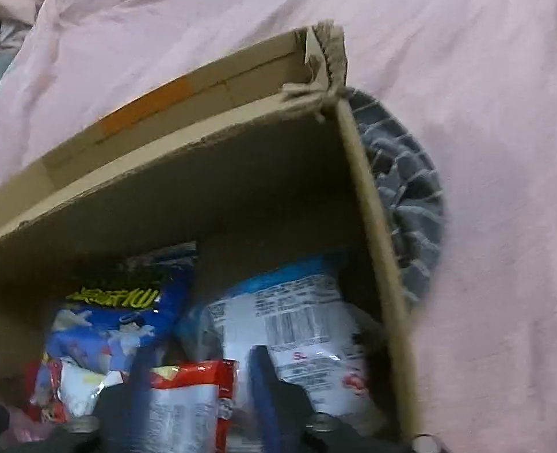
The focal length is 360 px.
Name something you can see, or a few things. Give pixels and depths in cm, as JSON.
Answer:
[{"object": "box", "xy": [375, 230], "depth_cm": 10.8}]

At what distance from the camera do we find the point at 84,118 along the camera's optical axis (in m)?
0.45

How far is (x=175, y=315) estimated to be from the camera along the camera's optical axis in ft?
0.62

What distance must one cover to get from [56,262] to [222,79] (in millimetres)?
196

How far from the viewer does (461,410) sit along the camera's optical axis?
0.17 metres

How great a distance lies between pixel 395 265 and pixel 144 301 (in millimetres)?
148

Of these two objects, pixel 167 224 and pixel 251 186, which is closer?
pixel 251 186

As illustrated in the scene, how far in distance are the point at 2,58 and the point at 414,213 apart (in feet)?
2.75

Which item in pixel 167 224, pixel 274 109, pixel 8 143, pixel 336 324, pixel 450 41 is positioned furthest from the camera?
pixel 8 143

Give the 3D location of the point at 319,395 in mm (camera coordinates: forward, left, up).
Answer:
(128, -19, -65)

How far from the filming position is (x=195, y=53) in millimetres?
487

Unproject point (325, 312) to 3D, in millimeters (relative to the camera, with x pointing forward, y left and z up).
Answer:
(144, -20, -35)

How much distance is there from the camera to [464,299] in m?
0.20

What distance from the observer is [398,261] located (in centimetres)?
20.1

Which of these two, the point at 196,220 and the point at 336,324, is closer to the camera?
the point at 336,324

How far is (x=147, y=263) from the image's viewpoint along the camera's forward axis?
22.5 centimetres

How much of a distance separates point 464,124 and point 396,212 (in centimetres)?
12.8

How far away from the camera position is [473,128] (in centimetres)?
25.4
